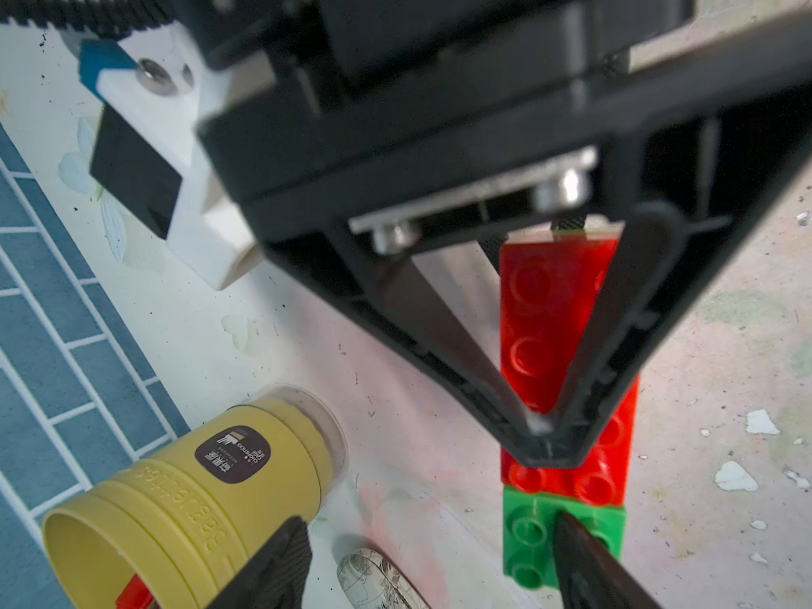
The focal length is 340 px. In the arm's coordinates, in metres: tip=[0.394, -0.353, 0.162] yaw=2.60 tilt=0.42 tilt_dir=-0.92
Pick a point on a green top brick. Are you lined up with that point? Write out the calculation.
Green top brick: at (530, 532)
Going straight down, the gripper lands at: (515, 335)
Gap right in the image ≈ 0.027 m
Gap up in the image ≈ -0.006 m
Image right, in the arm's axes = (cos(yaw), sin(yaw)) = (cos(2.60), sin(2.60)) = (-0.857, 0.516)
Image up, in the arm's axes = (-sin(yaw), cos(yaw)) = (-0.516, -0.857)
Move = gap right × image right + gap up × image up = 0.027 × (-0.857, 0.516) + (-0.006) × (-0.516, -0.857) = (-0.020, 0.019) m
Goal = tip + move = (0.394, -0.353) + (-0.020, 0.019) = (0.374, -0.334) m
Length of the move = √((-0.020)² + 0.019²) = 0.028 m
Lined up (within 0.02 m)? 0.028 ≥ 0.02, so no
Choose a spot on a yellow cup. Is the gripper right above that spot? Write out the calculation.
Yellow cup: at (190, 501)
Going straight down, the gripper lands at: (515, 335)
Gap right in the image ≈ -0.145 m
Gap up in the image ≈ -0.060 m
Image right, in the arm's axes = (cos(yaw), sin(yaw)) = (cos(2.60), sin(2.60)) = (-0.857, 0.516)
Image up, in the arm's axes = (-sin(yaw), cos(yaw)) = (-0.516, -0.857)
Move = gap right × image right + gap up × image up = -0.145 × (-0.857, 0.516) + (-0.060) × (-0.516, -0.857) = (0.155, -0.023) m
Goal = tip + move = (0.394, -0.353) + (0.155, -0.023) = (0.549, -0.376) m
Length of the move = √(0.155² + (-0.023)²) = 0.157 m
Lined up (within 0.02 m)? 0.157 ≥ 0.02, so no
